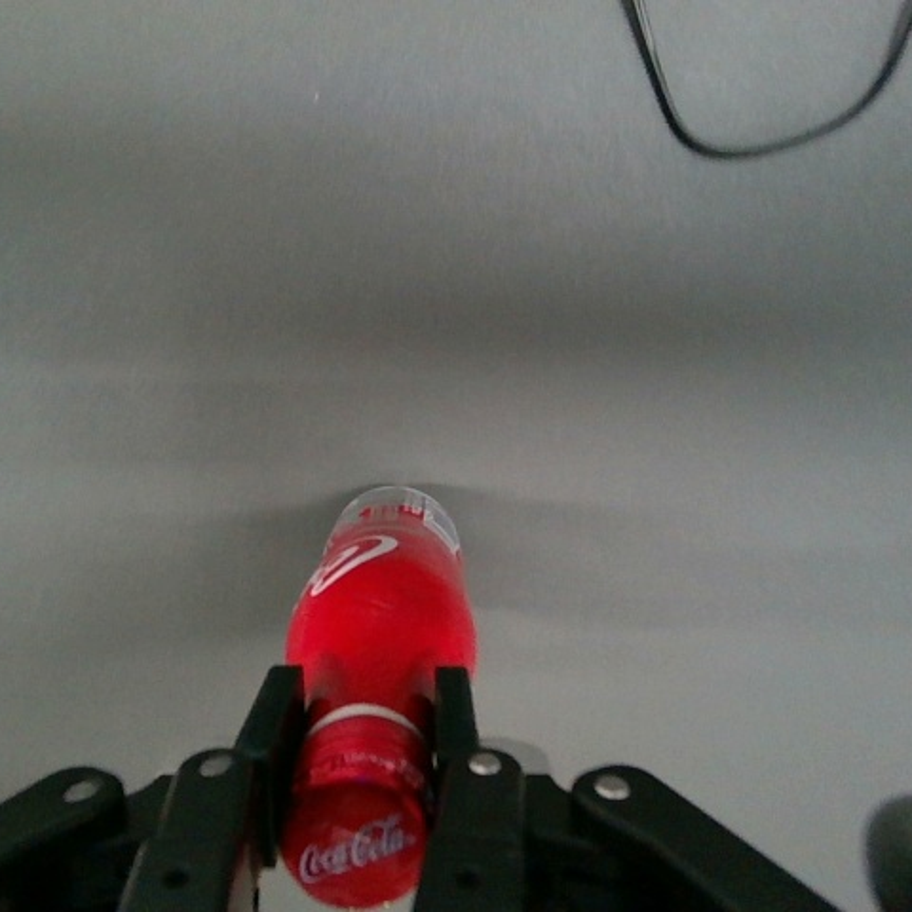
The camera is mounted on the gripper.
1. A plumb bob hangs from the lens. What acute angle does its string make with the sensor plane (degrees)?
Approximately 79°.
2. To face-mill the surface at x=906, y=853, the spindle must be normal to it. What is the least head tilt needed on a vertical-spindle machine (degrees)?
Approximately 0°.
